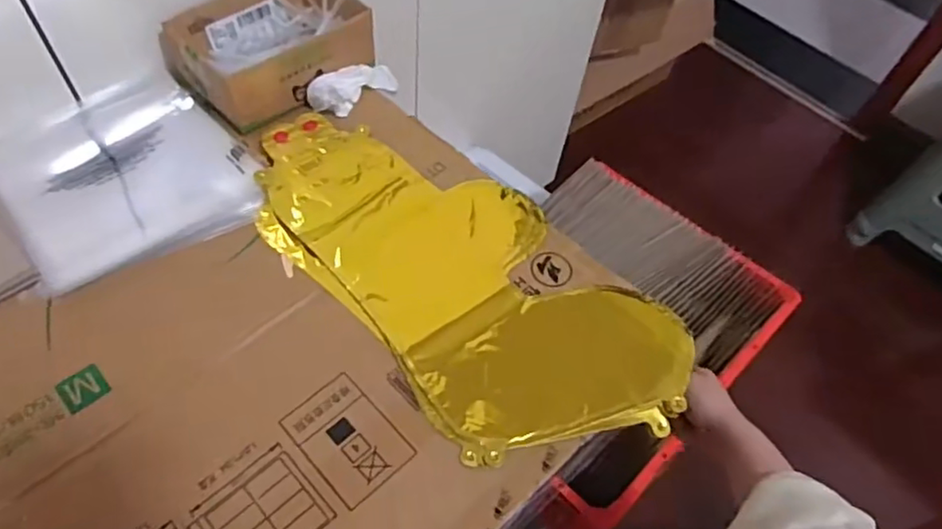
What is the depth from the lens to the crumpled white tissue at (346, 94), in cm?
67.2
